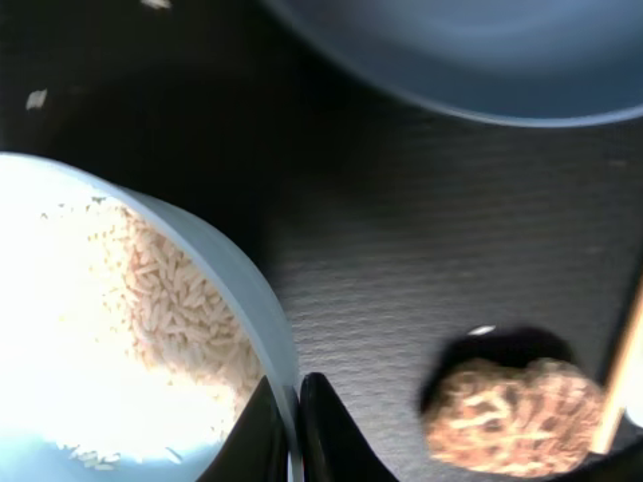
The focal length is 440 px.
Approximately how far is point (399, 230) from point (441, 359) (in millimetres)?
53

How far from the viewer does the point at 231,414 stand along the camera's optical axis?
0.367ft

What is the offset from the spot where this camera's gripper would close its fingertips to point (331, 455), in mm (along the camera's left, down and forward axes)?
(-8, -4, -35)

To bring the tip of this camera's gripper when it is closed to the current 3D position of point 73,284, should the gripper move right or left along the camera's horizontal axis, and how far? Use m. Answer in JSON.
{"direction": "left", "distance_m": 0.057}

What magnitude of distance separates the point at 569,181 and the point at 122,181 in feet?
0.55

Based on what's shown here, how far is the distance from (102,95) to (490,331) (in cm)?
17.2

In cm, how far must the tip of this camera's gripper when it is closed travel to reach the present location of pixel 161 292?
4.1

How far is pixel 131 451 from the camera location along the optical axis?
0.375 ft

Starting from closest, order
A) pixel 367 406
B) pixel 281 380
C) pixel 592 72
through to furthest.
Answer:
pixel 281 380 < pixel 592 72 < pixel 367 406

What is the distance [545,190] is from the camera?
0.17 metres

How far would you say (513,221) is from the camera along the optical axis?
168mm

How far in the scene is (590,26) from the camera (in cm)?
15.9

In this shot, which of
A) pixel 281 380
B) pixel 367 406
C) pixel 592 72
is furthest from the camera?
pixel 367 406

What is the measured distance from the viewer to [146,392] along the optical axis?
0.11 metres

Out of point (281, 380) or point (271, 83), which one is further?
point (271, 83)

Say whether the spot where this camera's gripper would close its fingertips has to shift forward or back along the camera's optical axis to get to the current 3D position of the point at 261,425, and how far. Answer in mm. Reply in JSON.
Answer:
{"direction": "back", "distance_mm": 27}

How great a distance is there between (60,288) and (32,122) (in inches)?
3.36

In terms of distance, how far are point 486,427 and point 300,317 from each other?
75mm

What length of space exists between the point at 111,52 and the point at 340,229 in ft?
0.35

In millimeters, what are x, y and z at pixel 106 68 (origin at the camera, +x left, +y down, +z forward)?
(80, -64, 155)

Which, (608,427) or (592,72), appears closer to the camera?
(592,72)

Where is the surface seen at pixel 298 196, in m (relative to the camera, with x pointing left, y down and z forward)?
(0.009, -0.017, 0.163)

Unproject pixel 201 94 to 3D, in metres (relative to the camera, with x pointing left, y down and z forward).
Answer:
(0.044, -0.054, 0.158)

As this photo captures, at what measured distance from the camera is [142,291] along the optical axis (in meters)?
0.11

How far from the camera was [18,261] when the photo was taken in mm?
104

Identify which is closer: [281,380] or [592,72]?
[281,380]

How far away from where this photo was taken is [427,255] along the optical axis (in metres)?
0.17
